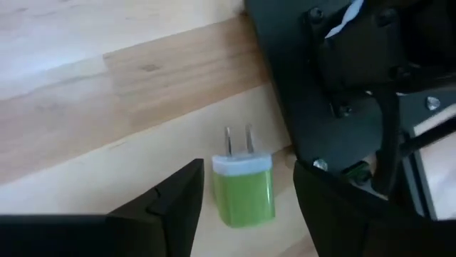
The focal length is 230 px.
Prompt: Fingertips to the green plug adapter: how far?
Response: Something like 0.6 in.

